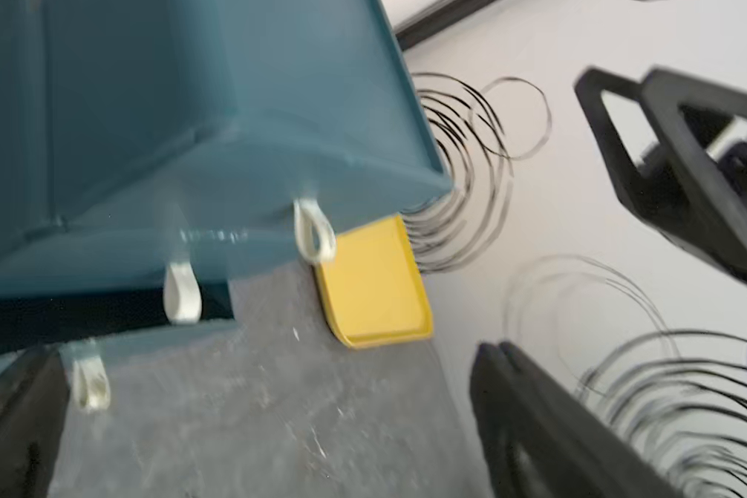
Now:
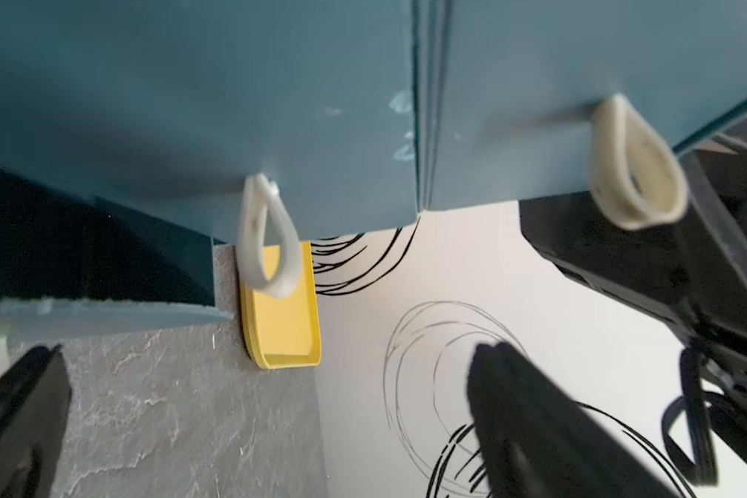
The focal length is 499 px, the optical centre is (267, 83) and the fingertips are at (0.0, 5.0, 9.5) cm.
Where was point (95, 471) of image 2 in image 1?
[199, 426]
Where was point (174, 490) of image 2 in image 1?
[270, 440]
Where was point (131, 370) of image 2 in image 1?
[217, 362]
